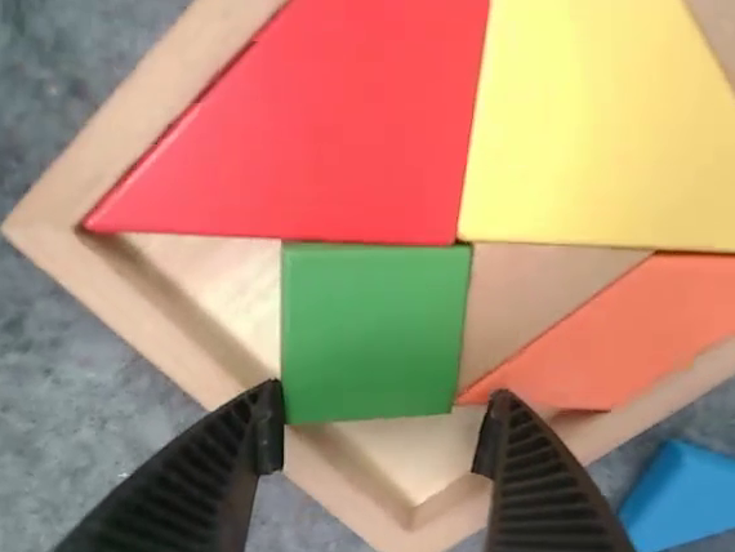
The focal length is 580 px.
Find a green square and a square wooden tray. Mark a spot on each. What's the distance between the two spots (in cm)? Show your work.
Green square: at (375, 330), depth: about 11.8 cm
Square wooden tray: at (105, 277), depth: about 11.6 cm
Difference across the image: about 5.5 cm
Depth difference = 11.8 - 11.6 = 0.2 cm
Total distance = sqrt(difference across the image^2 + depth difference^2) = sqrt(5.5^2 + 0.2^2) = 5.5 cm
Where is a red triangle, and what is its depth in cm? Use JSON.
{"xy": [335, 128], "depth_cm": 10.3}
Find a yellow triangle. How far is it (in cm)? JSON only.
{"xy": [606, 128], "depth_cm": 10.4}
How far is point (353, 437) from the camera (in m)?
0.14
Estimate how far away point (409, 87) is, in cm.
10.0
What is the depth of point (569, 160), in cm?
10.6
